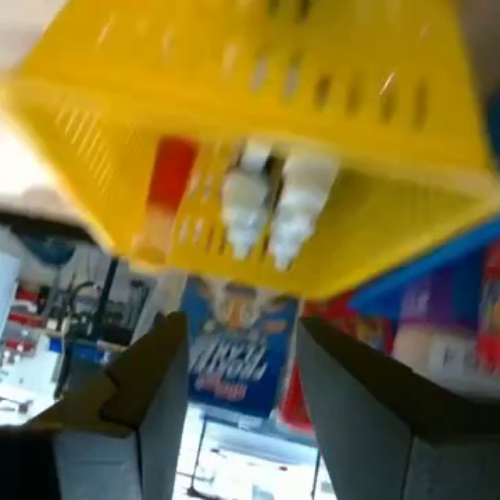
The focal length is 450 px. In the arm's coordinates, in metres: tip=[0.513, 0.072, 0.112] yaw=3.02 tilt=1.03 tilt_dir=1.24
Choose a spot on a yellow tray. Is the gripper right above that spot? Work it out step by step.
Yellow tray: at (332, 75)
Where the gripper would land: (341, 24)
Gap right in the image ≈ -0.001 m
Gap up in the image ≈ 0.029 m (as if seen from straight overhead; perspective puts the point's pixel below the landing spot)
Image right, in the arm's axes = (cos(yaw), sin(yaw)) = (cos(3.02), sin(3.02)) = (-0.993, 0.121)
Image up, in the arm's axes = (-sin(yaw), cos(yaw)) = (-0.121, -0.993)
Move = gap right × image right + gap up × image up = -0.001 × (-0.993, 0.121) + 0.029 × (-0.121, -0.993) = (-0.003, -0.029) m
New position = tip + move = (0.513, 0.072) + (-0.003, -0.029) = (0.510, 0.043) m
Distance to move = √((-0.003)² + (-0.029)²) = 0.029 m
Lined up (within 0.02 m)? 0.029 ≥ 0.02, so no
